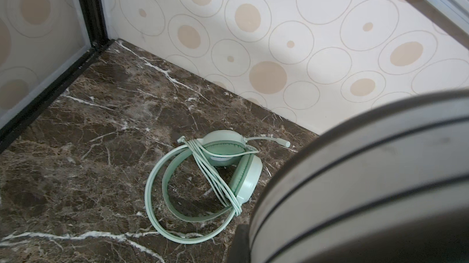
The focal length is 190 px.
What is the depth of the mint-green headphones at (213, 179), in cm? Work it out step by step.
Physical size ≈ 17.3 cm
Opposite edges: (172, 149), (244, 202)
Size in the image = √((244 − 172)² + (202 − 149)²) = 89 px
Depth = focal length × physical size ÷ size in the image = 190 × 17.3 ÷ 89 = 36.9 cm
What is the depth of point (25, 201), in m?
0.30
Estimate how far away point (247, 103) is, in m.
0.59
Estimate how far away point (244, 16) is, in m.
0.42
